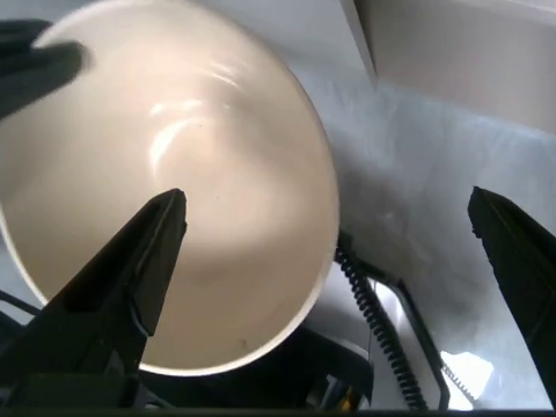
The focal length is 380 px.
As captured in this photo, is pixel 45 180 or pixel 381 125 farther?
pixel 381 125

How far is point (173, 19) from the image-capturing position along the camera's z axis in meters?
0.142

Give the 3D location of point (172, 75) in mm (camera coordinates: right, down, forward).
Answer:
(-45, -56, 164)

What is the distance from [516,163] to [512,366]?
0.333 metres

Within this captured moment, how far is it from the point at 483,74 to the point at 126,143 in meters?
0.441

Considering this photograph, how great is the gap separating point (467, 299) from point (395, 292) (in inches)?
10.20

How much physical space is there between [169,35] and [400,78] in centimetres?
41.0

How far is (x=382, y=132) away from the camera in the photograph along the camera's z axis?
2.178ft

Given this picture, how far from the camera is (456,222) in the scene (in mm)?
624

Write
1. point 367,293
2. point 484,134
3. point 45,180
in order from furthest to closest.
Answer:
point 484,134
point 367,293
point 45,180

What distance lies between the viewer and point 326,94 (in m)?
0.697

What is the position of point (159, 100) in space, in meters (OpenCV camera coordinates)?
(-0.053, -0.049, 0.175)

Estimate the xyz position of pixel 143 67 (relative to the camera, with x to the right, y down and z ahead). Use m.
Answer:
(-0.057, -0.060, 0.166)

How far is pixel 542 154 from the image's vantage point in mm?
575

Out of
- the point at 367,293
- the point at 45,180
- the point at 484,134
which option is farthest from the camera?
the point at 484,134

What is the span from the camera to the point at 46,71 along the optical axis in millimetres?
157

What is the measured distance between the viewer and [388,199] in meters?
0.664

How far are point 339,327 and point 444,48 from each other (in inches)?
15.19

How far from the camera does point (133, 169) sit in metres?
0.183

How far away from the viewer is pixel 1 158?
166 mm

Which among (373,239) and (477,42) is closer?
(477,42)
